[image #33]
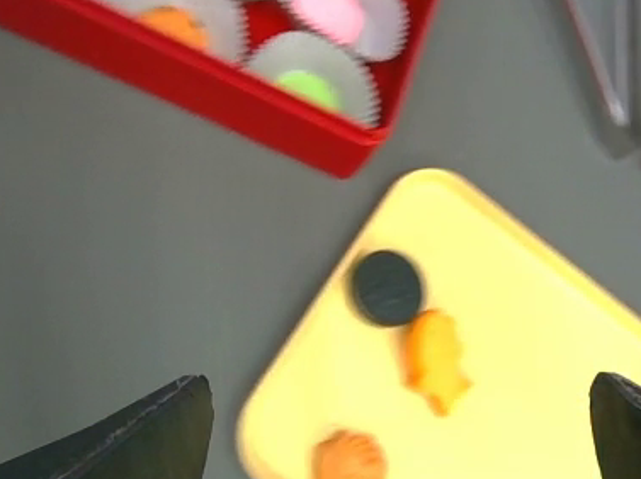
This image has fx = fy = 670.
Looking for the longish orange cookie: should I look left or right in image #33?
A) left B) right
B)
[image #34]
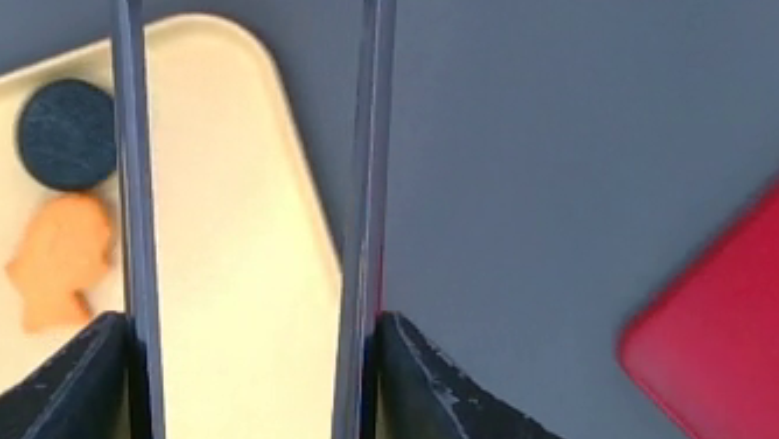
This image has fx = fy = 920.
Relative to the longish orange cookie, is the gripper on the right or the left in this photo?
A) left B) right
B)
